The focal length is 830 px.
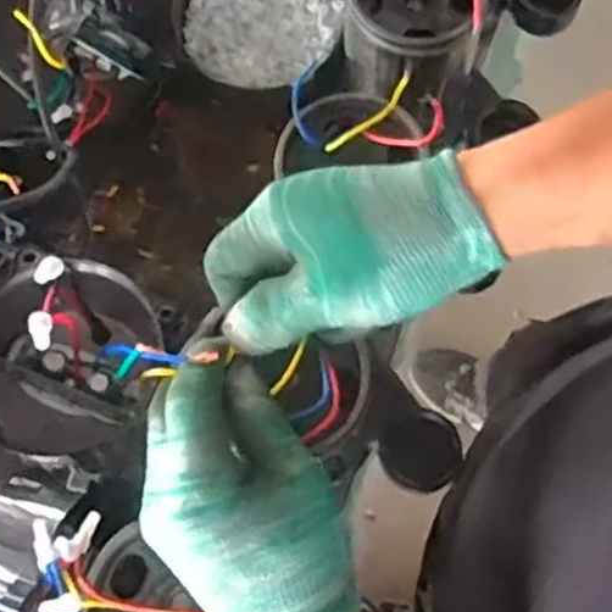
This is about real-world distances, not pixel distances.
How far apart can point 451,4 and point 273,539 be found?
35.5 centimetres

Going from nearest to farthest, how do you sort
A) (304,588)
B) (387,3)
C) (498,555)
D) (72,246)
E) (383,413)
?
(304,588), (498,555), (387,3), (383,413), (72,246)

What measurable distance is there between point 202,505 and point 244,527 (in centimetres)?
1.9

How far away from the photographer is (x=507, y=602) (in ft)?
1.267

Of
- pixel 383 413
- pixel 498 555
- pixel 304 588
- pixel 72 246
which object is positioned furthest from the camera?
pixel 72 246

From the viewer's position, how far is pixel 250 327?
36.0cm

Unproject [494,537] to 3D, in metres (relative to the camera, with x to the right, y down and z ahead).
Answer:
(0.090, 0.108, 0.406)

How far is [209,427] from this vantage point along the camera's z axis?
1.181 ft

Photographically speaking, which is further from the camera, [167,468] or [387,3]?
[387,3]

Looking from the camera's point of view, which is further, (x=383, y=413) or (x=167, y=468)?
(x=383, y=413)

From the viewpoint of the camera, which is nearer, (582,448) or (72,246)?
(582,448)

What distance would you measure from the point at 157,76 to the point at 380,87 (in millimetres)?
200

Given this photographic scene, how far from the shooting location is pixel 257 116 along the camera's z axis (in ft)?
2.163

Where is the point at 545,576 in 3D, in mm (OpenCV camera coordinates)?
(101, 112, 362)

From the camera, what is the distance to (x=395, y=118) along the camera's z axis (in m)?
0.487

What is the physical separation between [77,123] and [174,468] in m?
0.367

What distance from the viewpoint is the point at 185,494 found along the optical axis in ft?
1.147

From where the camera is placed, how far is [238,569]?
35.3 centimetres

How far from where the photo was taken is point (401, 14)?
0.513 meters

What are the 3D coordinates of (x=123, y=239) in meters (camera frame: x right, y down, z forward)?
(-0.147, -0.055, 0.667)

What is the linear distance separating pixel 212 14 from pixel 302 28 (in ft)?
0.264

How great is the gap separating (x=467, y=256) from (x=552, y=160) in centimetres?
5.2

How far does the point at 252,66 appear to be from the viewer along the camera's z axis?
0.656 meters
